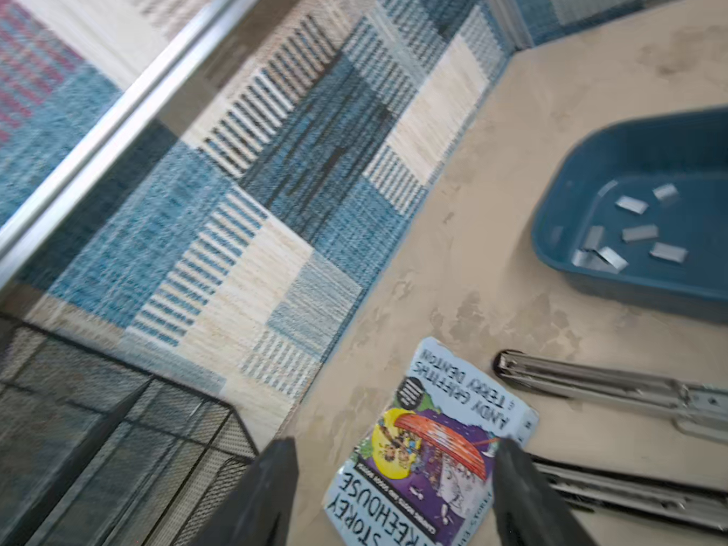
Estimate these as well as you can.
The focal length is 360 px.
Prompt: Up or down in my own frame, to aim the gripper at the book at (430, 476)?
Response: Down.

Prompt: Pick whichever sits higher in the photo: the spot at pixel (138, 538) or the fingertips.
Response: The fingertips.

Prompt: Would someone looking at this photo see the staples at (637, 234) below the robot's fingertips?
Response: No.

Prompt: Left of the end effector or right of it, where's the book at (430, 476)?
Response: Right.

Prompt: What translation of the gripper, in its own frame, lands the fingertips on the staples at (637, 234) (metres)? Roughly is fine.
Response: Right 0.24 m, then down 0.05 m, then forward 0.25 m.

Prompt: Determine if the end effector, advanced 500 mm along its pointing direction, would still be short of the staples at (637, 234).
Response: No.

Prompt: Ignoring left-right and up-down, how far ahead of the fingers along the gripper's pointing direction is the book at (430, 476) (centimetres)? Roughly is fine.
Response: 15 cm.

